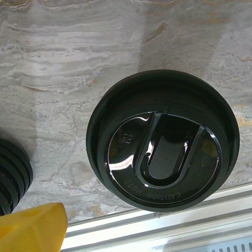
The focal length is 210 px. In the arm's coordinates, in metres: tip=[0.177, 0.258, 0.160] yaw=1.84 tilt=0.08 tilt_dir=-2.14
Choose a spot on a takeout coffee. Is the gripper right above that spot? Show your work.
Takeout coffee: at (163, 148)
Where the gripper would land: (162, 179)
Error right in the picture: about 0.000 m
Error up in the picture: about 0.020 m
Picture right, in the arm's axes = (cos(yaw), sin(yaw)) = (cos(1.84), sin(1.84)) = (-0.266, 0.964)
Picture up, in the arm's axes = (-sin(yaw), cos(yaw)) = (-0.964, -0.266)
Move = error right * picture right + error up * picture up = 0.000 * (-0.266, 0.964) + 0.020 * (-0.964, -0.266) = (-0.019, -0.005) m
Target = tip + move = (0.177, 0.258) + (-0.019, -0.005) = (0.158, 0.253) m
Distance to move = sqrt((-0.019)^2 + (-0.005)^2) = 0.01965 m
Lined up (within 0.02 m)? 0.01965 < 0.02, so yes
